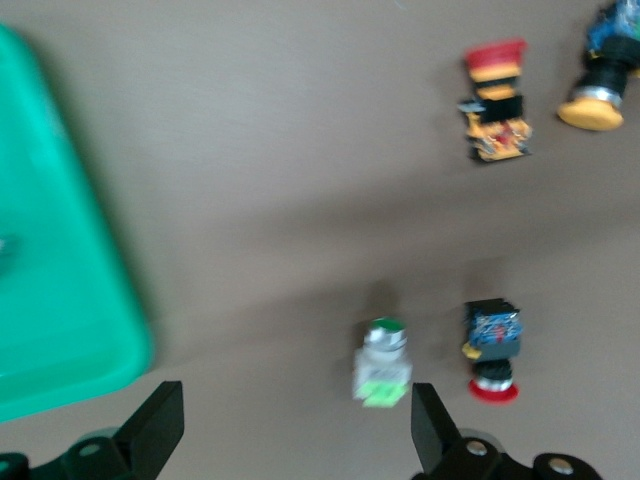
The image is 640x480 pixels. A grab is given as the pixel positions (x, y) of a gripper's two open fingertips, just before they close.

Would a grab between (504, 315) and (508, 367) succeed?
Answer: No

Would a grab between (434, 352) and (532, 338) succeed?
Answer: Yes

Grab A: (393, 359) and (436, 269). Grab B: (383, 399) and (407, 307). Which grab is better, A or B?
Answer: B

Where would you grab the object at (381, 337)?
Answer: [[347, 345], [412, 362]]

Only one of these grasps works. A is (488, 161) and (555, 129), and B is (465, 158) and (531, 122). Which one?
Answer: B

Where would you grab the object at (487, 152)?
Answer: [[446, 117], [525, 97]]

